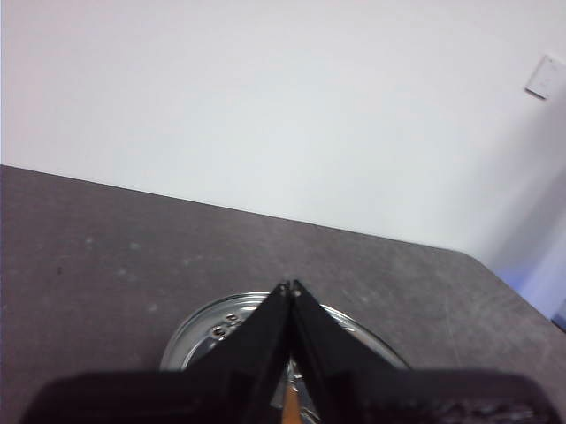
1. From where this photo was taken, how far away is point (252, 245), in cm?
77.8 centimeters
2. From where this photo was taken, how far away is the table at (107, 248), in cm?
60.1 centimeters
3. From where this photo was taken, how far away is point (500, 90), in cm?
95.4 centimeters
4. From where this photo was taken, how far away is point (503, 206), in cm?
120.8 centimeters
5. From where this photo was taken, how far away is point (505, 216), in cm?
124.4 centimeters
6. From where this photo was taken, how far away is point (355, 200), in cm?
100.6 centimeters
